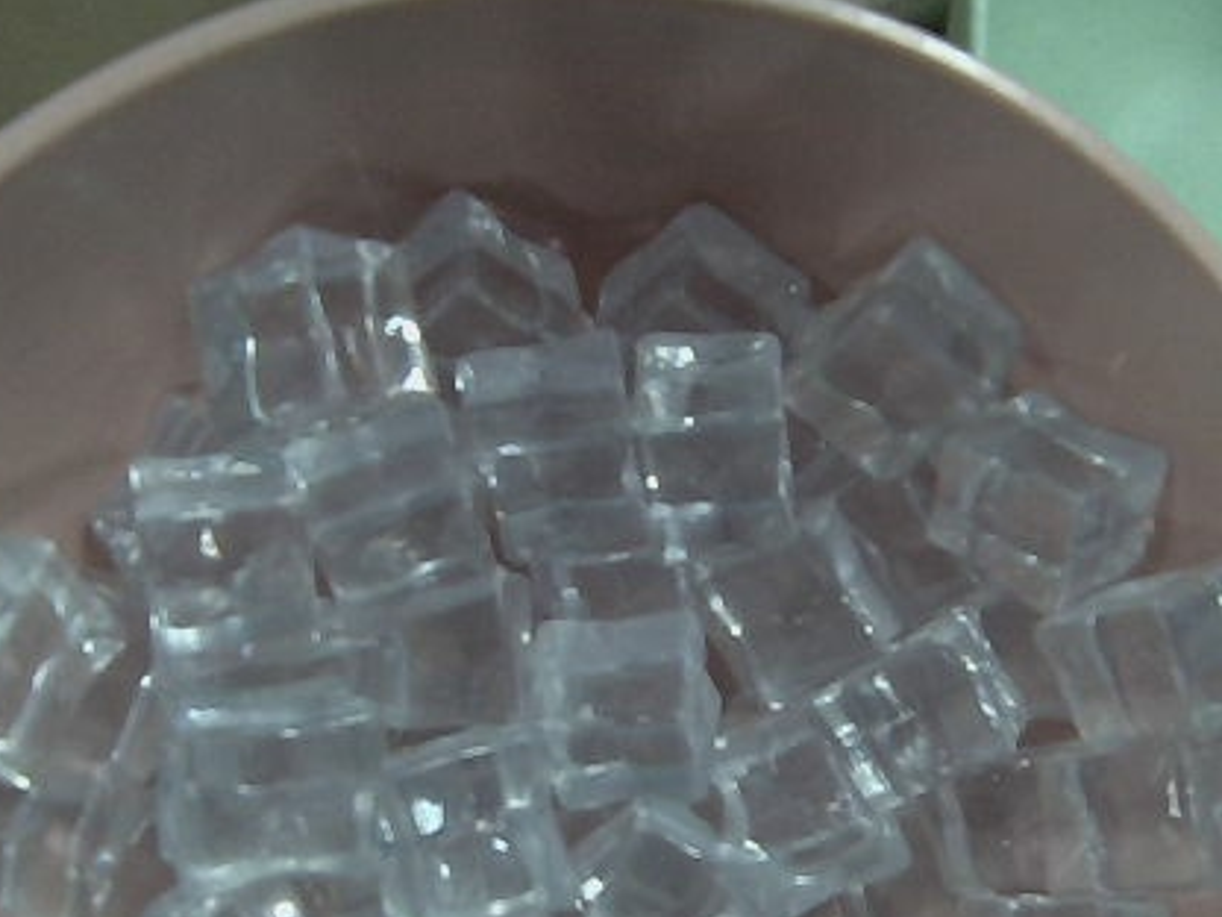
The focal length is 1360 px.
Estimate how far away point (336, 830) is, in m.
0.17
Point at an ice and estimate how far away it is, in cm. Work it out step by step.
Location: (1179, 651)
Endpoints: (1151, 578), (1189, 729)
Apparent size = sqrt((1189 - 1151)^2 + (729 - 578)^2) = 156 px
Physical size ≈ 2.1 cm
Distance = focal length * physical size / apparent size = 1360 * 2.1 / 156 = 18.3 cm
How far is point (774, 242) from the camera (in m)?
0.19
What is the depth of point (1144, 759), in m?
0.18
